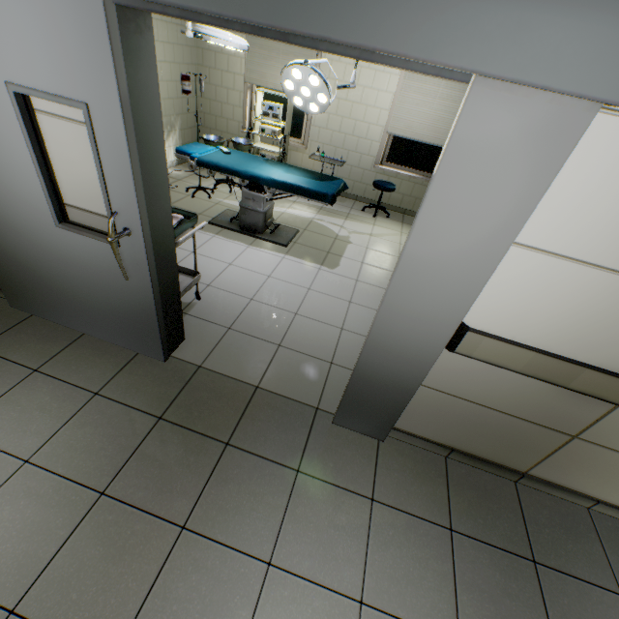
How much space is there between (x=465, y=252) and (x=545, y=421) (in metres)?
1.28

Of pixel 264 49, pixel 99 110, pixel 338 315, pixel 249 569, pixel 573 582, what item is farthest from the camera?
pixel 264 49

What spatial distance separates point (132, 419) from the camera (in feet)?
6.83

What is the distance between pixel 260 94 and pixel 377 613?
6613 millimetres

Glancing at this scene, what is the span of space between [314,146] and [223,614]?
6.45 metres

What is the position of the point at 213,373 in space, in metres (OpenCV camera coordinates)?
(-0.77, 0.51, 2.48)

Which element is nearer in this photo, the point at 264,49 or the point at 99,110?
the point at 99,110

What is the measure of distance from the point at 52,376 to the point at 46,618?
1407 millimetres

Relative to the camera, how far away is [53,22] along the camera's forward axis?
1.27m

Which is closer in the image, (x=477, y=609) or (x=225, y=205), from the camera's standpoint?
(x=477, y=609)

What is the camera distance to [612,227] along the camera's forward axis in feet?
3.97

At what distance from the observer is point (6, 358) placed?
2.26 metres

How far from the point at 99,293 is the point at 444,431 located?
2.62m

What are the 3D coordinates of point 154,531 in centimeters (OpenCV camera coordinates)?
(-82, 118, 164)

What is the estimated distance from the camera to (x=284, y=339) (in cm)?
291

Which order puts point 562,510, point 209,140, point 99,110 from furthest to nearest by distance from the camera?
point 209,140 → point 562,510 → point 99,110

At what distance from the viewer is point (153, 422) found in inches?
82.4

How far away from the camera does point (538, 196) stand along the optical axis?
1.15 metres

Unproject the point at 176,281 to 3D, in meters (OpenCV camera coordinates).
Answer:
(-0.98, -0.20, 2.28)

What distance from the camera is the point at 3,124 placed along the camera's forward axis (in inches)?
63.4

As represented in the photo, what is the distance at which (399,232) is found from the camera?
5.43 meters

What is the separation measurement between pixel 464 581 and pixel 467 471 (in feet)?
2.20

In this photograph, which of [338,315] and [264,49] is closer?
[338,315]
